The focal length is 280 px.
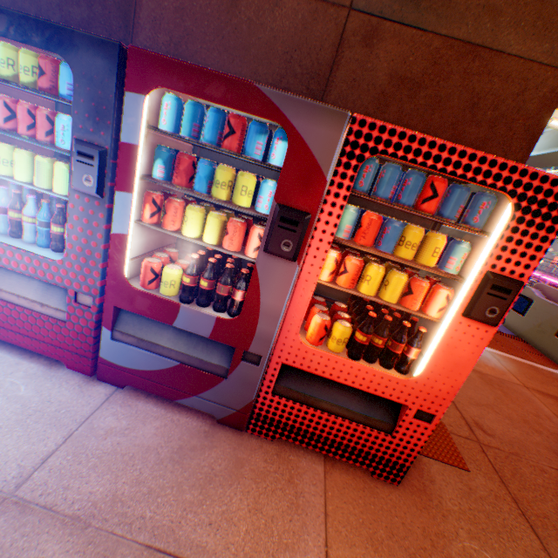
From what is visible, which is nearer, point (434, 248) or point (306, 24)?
point (434, 248)

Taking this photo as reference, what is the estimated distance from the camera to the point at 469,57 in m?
1.84

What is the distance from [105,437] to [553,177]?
2673 mm

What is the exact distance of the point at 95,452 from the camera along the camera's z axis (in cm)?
154

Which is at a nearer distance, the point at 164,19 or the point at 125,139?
the point at 125,139

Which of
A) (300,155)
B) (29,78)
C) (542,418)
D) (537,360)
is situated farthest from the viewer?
(537,360)

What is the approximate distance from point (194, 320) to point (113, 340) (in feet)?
2.02

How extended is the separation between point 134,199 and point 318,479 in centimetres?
205

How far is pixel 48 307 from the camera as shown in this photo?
1.88 meters

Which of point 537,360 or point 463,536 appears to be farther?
point 537,360

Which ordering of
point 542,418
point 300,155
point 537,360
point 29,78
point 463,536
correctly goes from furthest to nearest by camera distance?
1. point 537,360
2. point 542,418
3. point 463,536
4. point 29,78
5. point 300,155

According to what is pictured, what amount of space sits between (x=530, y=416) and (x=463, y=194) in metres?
3.34

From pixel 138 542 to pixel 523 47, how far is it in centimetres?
350

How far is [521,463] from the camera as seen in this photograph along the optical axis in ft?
8.09

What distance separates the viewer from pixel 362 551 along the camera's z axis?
58.2 inches

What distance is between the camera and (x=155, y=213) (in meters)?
1.71

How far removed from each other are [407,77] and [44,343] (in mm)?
3127

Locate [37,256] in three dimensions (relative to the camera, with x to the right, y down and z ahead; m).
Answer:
(-1.52, -0.14, 1.76)

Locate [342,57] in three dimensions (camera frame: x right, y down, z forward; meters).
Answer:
(0.44, -1.53, 1.93)

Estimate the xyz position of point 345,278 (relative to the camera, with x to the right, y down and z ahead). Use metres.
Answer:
(0.40, 0.00, 1.66)

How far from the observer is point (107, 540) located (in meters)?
1.23

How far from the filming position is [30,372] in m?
1.88

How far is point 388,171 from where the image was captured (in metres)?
1.48
